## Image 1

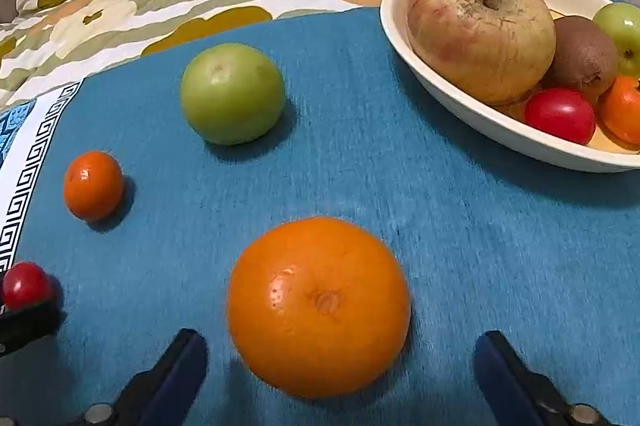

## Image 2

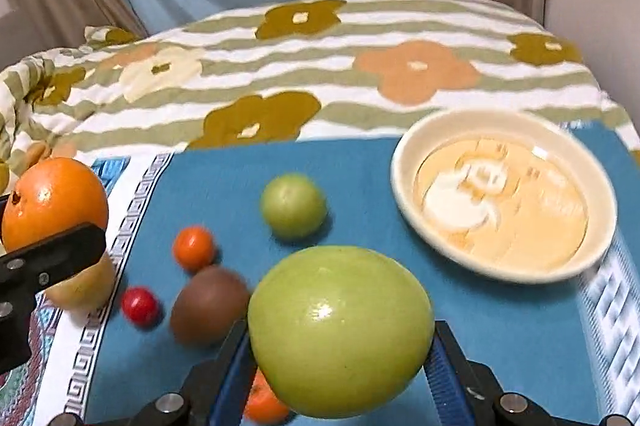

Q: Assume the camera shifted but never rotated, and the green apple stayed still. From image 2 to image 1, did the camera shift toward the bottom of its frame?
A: yes
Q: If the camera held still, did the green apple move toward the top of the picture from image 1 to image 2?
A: no
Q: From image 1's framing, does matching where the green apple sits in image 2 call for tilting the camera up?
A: yes
